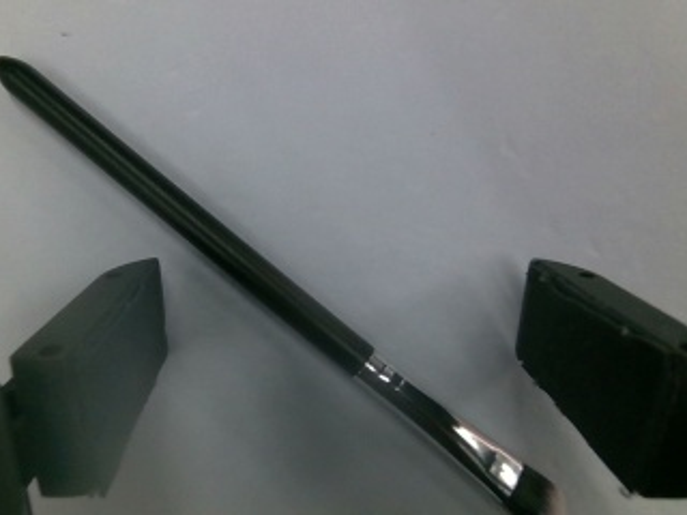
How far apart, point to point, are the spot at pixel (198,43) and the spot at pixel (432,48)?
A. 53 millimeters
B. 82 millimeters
A. 53 millimeters
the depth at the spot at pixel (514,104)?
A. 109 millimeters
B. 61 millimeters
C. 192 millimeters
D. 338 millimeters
A. 109 millimeters
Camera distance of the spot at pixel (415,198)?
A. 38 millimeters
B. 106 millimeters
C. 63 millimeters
B. 106 millimeters
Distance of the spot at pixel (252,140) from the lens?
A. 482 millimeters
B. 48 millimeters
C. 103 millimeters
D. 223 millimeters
C. 103 millimeters
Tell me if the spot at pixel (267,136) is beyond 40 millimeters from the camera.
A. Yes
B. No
A. Yes
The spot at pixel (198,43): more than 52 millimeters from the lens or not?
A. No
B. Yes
B. Yes
